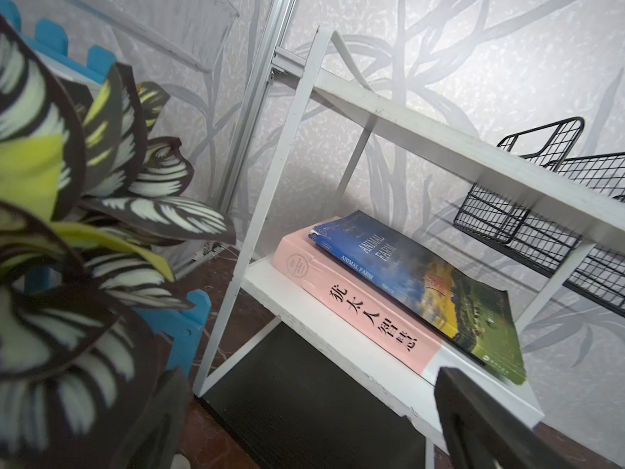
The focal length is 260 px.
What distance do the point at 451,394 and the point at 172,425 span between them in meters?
0.082

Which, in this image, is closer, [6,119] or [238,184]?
[6,119]

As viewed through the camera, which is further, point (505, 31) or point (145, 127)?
point (505, 31)

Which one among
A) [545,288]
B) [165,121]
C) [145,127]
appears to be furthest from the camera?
[165,121]

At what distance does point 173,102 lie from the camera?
35.9 cm

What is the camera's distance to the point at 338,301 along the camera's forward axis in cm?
25.5

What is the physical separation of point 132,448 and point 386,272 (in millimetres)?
230

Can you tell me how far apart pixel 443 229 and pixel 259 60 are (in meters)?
0.479

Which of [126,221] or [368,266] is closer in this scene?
[126,221]

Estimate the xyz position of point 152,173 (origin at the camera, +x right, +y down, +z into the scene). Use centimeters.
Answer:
(-9.4, -3.4, 15.3)

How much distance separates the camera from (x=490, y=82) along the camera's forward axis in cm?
46.4

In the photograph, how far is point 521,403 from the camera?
7.97 inches

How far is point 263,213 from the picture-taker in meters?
0.223

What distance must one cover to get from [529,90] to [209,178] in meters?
0.601

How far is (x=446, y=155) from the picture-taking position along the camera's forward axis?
20.3 centimetres

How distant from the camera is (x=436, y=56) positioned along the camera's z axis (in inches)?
18.41

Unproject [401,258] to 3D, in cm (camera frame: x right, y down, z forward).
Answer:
(10.2, 2.6, 30.4)

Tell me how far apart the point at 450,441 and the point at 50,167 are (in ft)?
0.471

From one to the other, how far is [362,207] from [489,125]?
0.268 m

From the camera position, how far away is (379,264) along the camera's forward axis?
0.270 meters

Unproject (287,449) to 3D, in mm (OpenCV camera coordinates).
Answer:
(-29, 234, 305)

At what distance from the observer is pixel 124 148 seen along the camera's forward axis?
0.395ft

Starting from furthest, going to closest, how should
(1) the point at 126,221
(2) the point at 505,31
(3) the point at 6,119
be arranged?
(2) the point at 505,31
(1) the point at 126,221
(3) the point at 6,119
